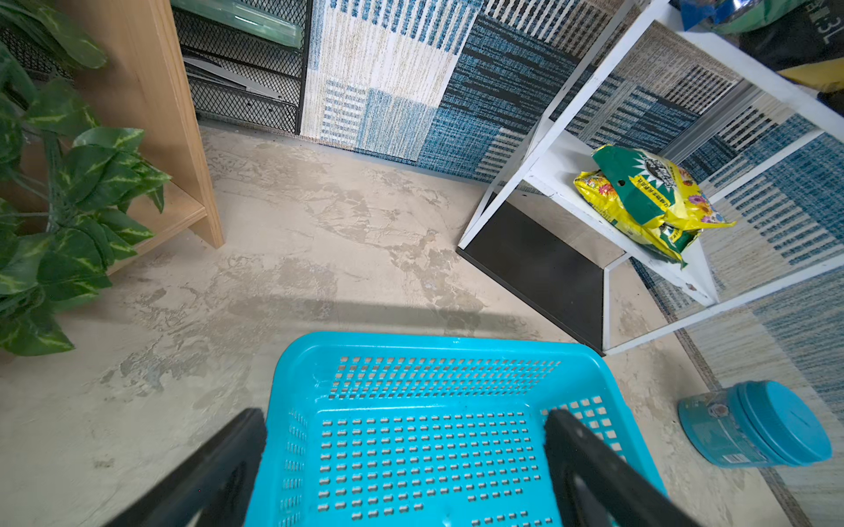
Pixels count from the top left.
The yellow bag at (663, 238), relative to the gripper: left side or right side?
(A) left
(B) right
(B) right
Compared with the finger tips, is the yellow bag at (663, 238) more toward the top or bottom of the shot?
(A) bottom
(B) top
(B) top
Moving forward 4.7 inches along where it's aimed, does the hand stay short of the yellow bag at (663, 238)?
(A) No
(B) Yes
(B) Yes
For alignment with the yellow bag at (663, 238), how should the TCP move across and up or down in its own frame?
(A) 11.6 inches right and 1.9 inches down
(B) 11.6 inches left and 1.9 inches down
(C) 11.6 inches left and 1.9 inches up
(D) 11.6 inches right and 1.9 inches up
(A) 11.6 inches right and 1.9 inches down
